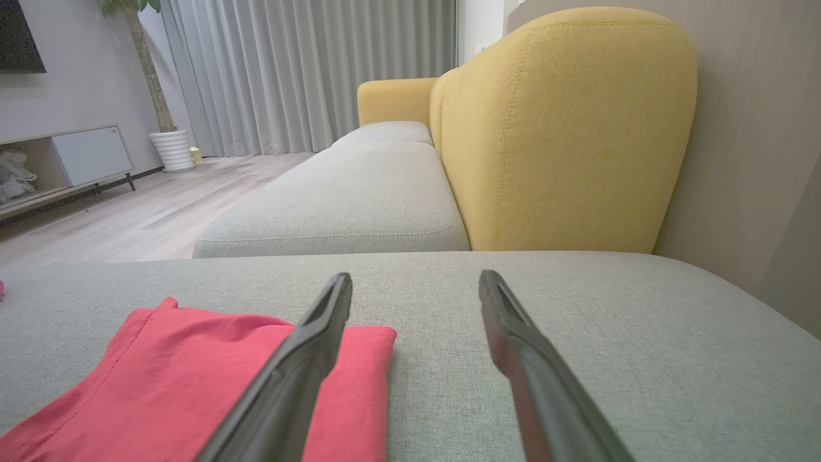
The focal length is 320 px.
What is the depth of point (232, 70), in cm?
330.8
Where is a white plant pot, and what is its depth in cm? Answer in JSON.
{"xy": [172, 149], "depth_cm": 292.8}
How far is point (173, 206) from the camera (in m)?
1.977
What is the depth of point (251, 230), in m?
0.614
